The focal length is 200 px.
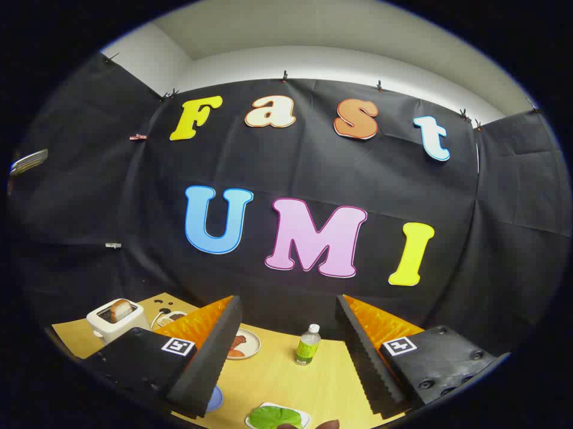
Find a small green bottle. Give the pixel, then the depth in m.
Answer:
(308,345), 0.432 m

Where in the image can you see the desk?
[276,375]

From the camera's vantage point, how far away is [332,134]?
707 millimetres

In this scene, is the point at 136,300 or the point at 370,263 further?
the point at 136,300

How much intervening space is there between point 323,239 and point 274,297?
326mm

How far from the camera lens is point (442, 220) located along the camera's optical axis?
0.613 metres

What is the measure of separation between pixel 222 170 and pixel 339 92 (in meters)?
0.675

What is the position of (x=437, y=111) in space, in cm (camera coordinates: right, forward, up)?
(73.4, 60.6, 60.6)

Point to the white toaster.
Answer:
[114, 322]

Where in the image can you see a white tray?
(303, 414)

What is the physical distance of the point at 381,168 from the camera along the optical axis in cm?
66.9

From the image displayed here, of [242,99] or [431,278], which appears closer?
[431,278]

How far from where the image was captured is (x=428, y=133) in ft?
2.026

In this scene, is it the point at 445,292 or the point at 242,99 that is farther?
the point at 242,99

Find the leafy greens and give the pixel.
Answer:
(274, 417)

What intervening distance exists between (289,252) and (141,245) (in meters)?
0.825

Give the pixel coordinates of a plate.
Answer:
[246,347]

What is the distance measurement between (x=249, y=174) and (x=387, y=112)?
68.3 cm

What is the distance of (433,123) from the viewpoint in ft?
2.000

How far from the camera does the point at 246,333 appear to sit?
0.587 m

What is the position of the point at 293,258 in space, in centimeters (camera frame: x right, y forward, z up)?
(2.7, 70.7, -18.8)

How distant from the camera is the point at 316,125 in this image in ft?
2.362

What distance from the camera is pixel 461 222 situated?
0.593m
